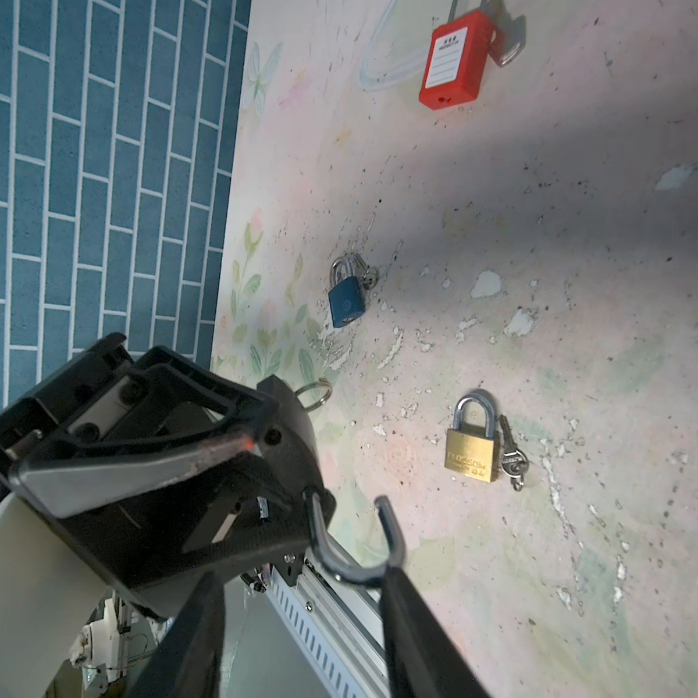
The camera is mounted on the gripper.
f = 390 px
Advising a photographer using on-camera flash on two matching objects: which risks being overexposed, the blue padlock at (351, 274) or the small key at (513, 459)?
the small key
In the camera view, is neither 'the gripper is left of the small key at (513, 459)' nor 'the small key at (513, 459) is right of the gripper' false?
yes
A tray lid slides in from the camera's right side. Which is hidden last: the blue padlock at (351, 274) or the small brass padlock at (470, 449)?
the blue padlock
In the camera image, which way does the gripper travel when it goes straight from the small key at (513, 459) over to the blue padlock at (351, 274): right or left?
left
